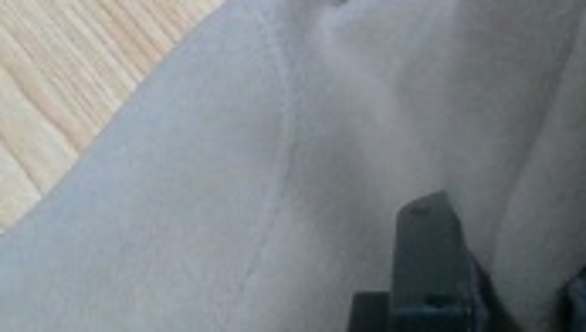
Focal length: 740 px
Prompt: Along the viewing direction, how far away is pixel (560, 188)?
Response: 7.6 centimeters.

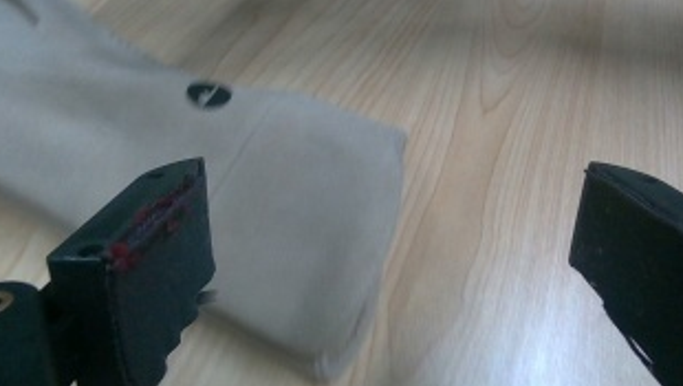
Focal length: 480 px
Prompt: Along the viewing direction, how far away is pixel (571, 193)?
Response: 19.1 centimeters.

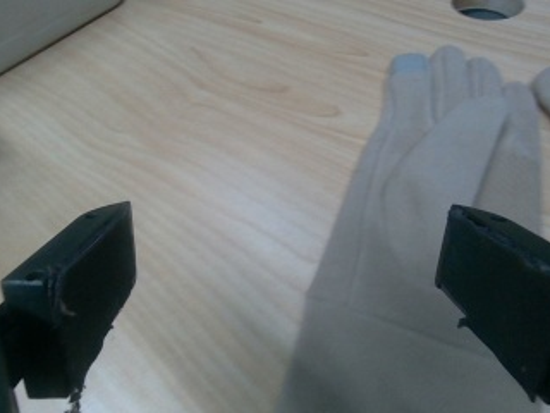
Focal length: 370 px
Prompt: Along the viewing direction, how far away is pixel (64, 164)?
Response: 23.1 centimeters.

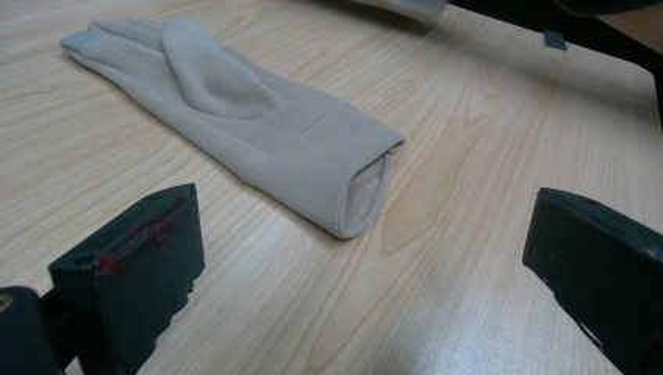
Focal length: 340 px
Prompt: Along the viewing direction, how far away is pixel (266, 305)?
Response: 13.0 centimeters.

